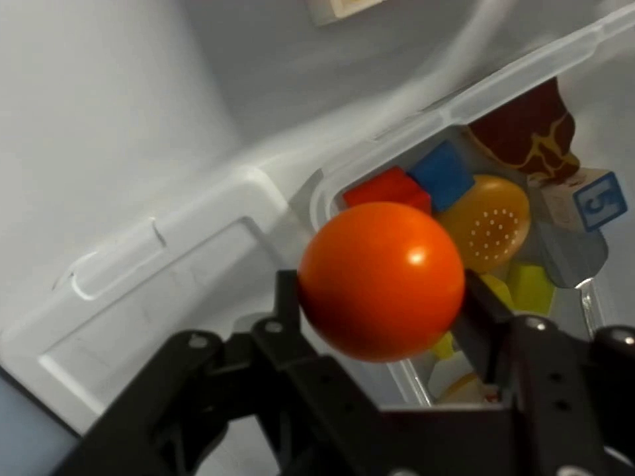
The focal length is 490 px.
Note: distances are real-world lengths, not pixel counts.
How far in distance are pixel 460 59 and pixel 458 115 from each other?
54 millimetres

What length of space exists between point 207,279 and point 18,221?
0.117m

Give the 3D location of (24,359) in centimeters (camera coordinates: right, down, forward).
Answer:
(-18.6, 7.8, 29.8)

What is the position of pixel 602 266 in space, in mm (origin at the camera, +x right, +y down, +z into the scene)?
(197, 19, 348)

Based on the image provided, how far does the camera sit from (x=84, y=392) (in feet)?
1.046

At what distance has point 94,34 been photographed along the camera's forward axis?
0.836 ft

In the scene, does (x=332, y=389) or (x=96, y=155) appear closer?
(x=332, y=389)

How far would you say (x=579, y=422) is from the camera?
8.6 centimetres

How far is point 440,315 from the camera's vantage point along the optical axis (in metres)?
0.146

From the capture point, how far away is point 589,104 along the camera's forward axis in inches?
12.69

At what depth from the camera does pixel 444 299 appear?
0.146m

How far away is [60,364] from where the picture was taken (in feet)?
1.005

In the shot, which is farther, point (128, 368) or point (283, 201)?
point (128, 368)

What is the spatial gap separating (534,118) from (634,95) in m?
0.084

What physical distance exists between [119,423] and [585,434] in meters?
0.081

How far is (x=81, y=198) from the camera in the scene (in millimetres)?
283

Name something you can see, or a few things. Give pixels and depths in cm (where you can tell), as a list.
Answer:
- orange block (382, 291): 14.0 cm
- pale lid (128, 323): 30.7 cm
- clear bin (488, 99)

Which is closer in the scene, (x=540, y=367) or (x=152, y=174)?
(x=540, y=367)
